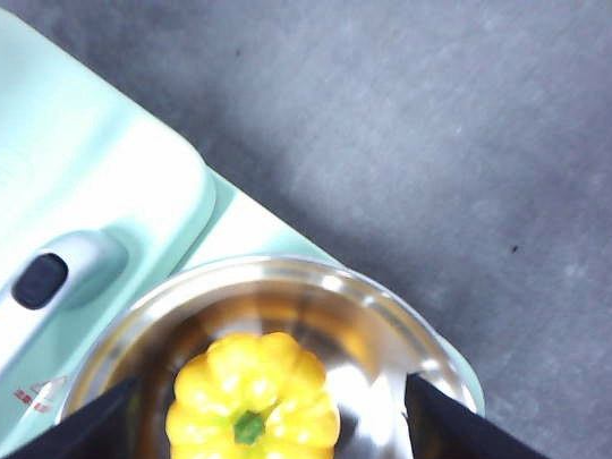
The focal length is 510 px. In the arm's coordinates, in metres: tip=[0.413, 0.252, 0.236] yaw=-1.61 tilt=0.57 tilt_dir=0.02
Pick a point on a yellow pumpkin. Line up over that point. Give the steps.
Yellow pumpkin: pixel (252, 423)
Where the gripper would land: (279, 385)
Gap right in the picture ≈ -0.011 m
Gap up in the picture ≈ -0.016 m
Picture right, in the arm's axes = (cos(yaw), sin(yaw)) = (cos(-1.61), sin(-1.61)) = (-0.039, -0.999)
Picture up, in the arm's axes = (-sin(yaw), cos(yaw)) = (0.999, -0.039)
Move = gap right × picture right + gap up × picture up = -0.011 × (-0.039, -0.999) + (-0.016) × (0.999, -0.039) = (-0.016, 0.012) m
Goal = tip + move = (0.413, 0.252) + (-0.016, 0.012) = (0.397, 0.264) m
Length of the move = √((-0.016)² + 0.012²) = 0.02000 m
Lined up before moving (within 0.02 m)? 0.02000 ≥ 0.02, so no
